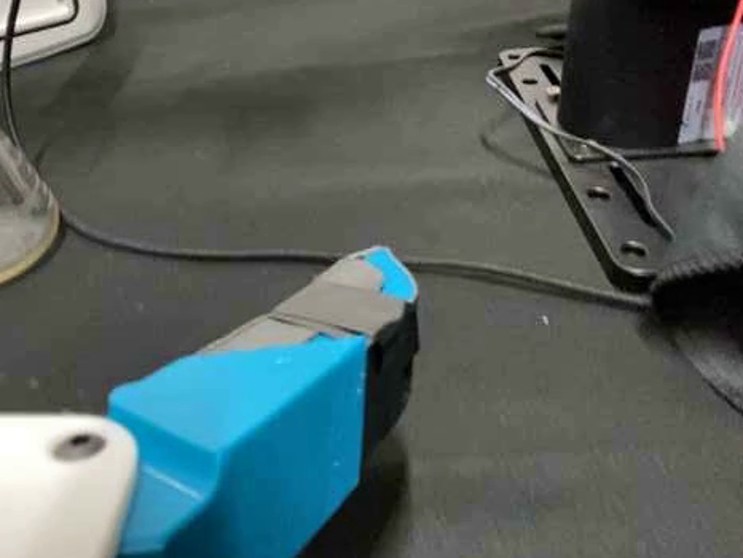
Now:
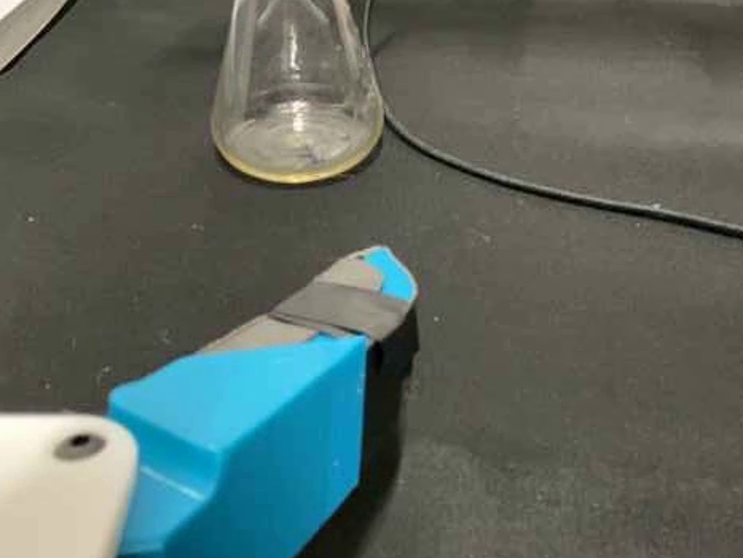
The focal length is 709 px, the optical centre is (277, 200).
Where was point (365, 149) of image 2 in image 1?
[44, 244]
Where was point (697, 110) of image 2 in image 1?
[330, 160]
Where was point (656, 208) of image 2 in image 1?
[283, 251]
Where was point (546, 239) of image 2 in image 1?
[193, 297]
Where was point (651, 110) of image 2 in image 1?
[296, 166]
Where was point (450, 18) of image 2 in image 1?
[148, 105]
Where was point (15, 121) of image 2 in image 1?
out of view
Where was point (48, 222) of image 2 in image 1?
out of view
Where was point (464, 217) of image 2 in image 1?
[130, 291]
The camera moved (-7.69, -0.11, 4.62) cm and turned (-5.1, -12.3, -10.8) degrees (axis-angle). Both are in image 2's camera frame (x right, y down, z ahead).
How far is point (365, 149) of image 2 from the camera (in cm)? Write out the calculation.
Match in image 1: (44, 244)
Lens distortion: small
With the camera's turn undone = (44, 244) rotated by (5.1, 12.3, 10.8) degrees = (205, 152)
Parallax in x = 205 - 365 = -160 px
Pixels from centre = 205 - 277 = -72 px
Depth = (focal length · move right - pixels from centre · move ahead) / parallax = (709 · (-7.69) - (-72) · 4.62) / (-160) = (-5452.21 - (-332.64)) / (-160) = -5119.57 / (-160) = 32.0 cm
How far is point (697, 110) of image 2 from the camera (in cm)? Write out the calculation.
Match in image 1: (330, 160)
Lens distortion: too large to triangulate
Estimated depth ≈ 34.6 cm
